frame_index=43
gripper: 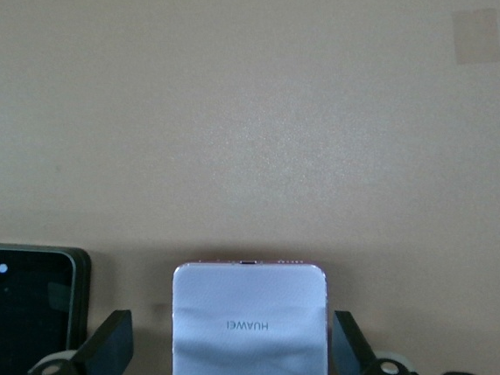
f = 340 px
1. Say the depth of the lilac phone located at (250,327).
15 cm
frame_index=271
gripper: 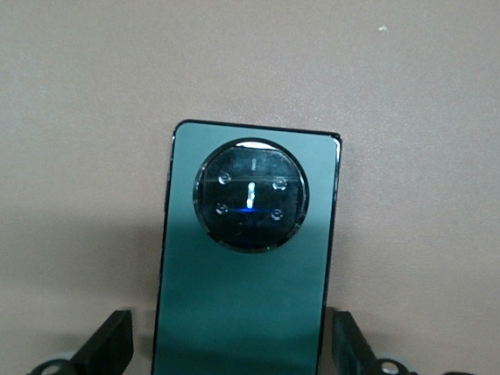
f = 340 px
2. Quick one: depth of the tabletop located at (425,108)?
15 cm
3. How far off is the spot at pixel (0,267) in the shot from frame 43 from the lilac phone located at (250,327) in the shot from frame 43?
13 cm
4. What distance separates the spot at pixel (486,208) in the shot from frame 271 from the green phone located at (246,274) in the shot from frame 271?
11 cm
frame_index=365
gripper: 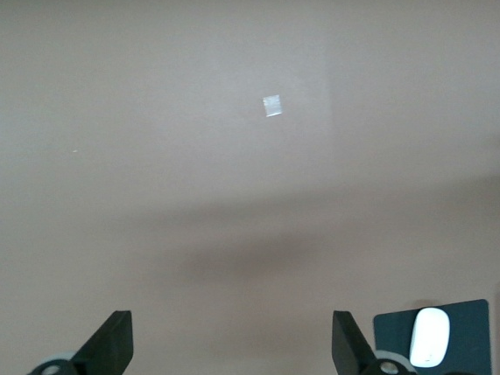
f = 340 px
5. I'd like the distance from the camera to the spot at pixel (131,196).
56 cm
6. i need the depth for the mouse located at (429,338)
58 cm
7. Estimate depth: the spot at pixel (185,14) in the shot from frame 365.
52 cm
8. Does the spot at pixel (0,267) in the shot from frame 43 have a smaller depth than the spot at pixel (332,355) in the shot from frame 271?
no
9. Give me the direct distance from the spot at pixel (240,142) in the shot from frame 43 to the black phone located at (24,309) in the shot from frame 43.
14 cm
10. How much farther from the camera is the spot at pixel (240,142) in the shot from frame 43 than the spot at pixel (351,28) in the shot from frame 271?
3 cm
